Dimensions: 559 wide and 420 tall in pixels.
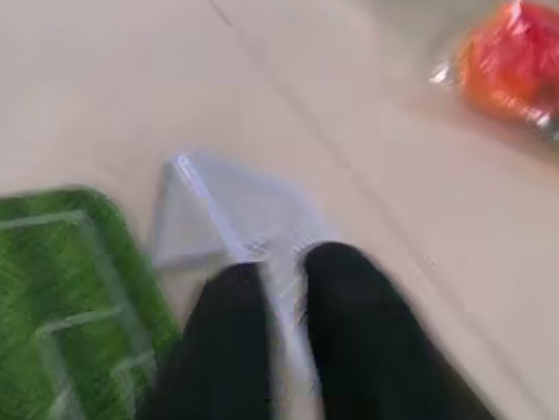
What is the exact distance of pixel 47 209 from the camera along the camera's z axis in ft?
0.849

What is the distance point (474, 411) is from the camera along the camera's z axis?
0.214 ft

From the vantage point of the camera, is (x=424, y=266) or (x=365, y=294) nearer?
(x=365, y=294)

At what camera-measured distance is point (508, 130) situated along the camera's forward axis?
1.252ft

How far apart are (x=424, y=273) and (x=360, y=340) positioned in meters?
0.232

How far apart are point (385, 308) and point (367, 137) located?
0.938 feet

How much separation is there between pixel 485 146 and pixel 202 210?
0.722 ft

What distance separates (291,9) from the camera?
0.429 metres

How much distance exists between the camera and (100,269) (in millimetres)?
243

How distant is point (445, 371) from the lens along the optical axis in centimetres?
6.8

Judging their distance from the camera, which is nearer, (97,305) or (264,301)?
(264,301)

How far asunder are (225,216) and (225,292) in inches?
4.23

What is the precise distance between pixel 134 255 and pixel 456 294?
0.133 m

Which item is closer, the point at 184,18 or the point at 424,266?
the point at 424,266

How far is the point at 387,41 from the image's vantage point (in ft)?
1.399

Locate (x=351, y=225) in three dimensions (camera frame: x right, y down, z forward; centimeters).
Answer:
(3.1, 0.7, 30.8)

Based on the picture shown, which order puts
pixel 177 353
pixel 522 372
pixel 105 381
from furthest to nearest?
pixel 522 372
pixel 105 381
pixel 177 353

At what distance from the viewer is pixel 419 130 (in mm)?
368

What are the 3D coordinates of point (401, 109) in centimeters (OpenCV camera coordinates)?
(6.5, -5.3, 37.9)

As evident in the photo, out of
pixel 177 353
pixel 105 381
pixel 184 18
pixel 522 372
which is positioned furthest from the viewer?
pixel 184 18

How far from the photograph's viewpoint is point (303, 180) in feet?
1.052

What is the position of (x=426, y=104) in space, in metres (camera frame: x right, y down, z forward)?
(0.079, -0.057, 0.386)

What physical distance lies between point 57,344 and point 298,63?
0.227m
